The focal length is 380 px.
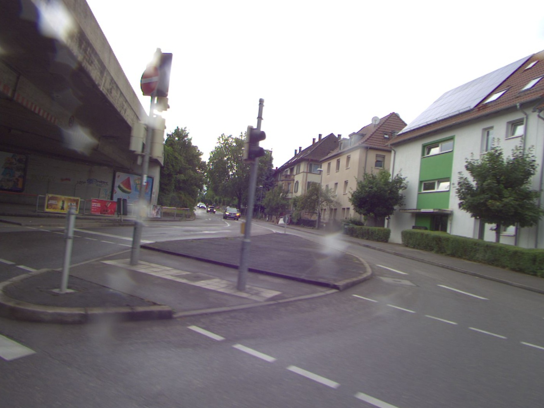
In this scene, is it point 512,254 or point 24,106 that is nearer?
point 24,106

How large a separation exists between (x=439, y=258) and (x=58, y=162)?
27911mm

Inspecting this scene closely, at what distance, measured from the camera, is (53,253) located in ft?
25.5

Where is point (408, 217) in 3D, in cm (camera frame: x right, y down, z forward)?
(1104, 104, 3123)

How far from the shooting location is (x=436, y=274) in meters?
13.9

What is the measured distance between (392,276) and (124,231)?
992cm

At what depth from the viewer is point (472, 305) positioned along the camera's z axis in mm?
8387

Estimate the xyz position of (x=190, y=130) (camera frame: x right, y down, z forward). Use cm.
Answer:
(-1020, -882, 4742)

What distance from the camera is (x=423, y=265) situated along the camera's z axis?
16.5 metres

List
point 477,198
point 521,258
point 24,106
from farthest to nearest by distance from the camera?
point 477,198
point 521,258
point 24,106

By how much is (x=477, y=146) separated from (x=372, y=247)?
959cm

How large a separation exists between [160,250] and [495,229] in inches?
811

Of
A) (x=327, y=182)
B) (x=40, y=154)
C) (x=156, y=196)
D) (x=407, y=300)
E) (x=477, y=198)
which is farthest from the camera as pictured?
(x=327, y=182)

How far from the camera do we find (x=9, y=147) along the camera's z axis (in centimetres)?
2738

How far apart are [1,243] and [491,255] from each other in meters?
19.3

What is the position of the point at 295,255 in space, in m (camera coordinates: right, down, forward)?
(0.73, 1.58, 12.18)

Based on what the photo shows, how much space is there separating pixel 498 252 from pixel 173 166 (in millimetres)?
29814

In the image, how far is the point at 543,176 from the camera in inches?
796

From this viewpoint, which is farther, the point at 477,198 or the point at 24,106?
the point at 477,198

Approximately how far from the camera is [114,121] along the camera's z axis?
63.0ft

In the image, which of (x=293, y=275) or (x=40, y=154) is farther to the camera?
(x=40, y=154)

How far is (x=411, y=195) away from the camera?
31219mm

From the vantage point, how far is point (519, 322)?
733 cm
